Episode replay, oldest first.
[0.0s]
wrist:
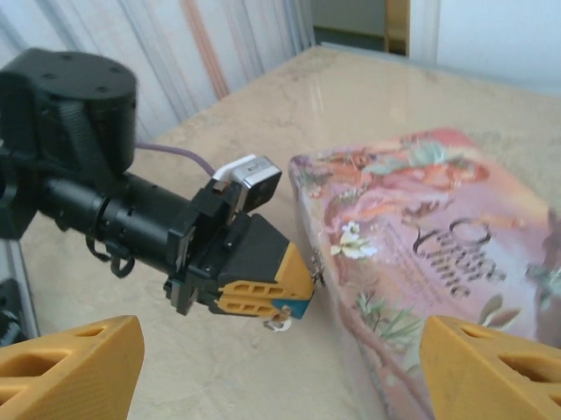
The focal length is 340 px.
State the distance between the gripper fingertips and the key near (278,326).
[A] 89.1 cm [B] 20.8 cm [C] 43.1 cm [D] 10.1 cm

B

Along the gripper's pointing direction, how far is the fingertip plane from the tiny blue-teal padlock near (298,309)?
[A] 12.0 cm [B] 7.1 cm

A

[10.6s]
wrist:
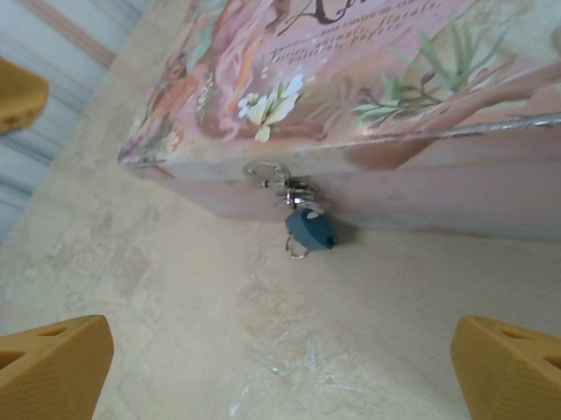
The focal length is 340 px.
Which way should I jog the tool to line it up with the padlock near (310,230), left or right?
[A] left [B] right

B

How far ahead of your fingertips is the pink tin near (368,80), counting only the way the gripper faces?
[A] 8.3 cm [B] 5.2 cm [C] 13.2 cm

B

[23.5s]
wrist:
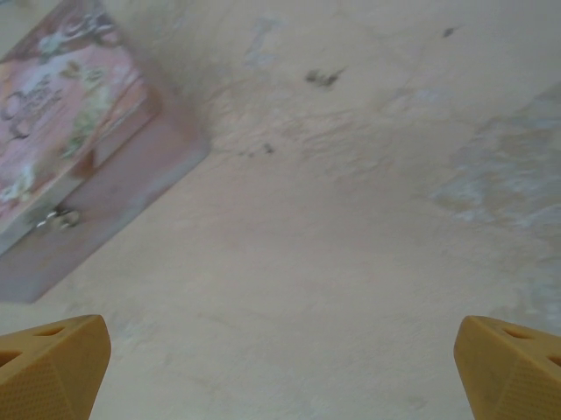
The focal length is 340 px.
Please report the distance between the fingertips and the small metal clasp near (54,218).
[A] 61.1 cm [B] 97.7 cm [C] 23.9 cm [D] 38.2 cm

C

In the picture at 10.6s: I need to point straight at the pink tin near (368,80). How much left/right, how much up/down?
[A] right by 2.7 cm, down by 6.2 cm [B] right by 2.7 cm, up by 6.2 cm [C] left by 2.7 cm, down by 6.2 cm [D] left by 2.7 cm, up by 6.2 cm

B

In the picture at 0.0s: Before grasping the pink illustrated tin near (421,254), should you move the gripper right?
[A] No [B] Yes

B

